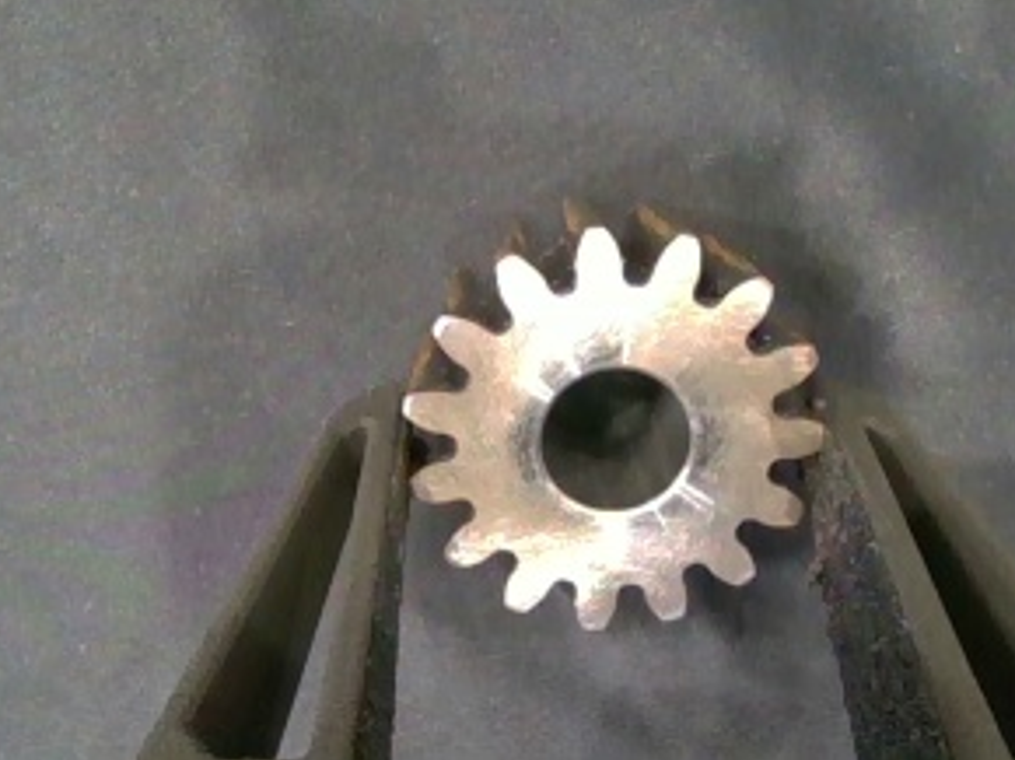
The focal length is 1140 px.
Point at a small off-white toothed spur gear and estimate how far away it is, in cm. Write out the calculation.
Position in the image: (617, 334)
Opposite edges: (590, 229), (637, 587)
Size in pixels = sqrt((637 - 590)^2 + (587 - 229)^2) = 361 px
True size ≈ 4.0 cm
Depth = focal length * true size / size in pixels = 1140 * 4.0 / 361 = 12.6 cm
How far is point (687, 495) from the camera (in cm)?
12.4
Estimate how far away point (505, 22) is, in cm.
12.1
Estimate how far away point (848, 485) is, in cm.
11.1
